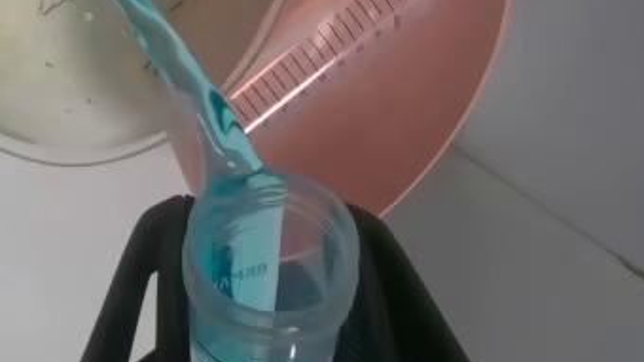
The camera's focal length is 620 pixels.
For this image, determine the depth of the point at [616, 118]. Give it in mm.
345 millimetres
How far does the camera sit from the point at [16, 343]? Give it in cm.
28.4 centimetres
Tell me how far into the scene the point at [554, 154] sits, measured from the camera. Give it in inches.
15.6 inches
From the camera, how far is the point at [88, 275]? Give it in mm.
294 millimetres
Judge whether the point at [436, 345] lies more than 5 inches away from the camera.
no
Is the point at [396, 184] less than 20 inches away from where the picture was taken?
yes
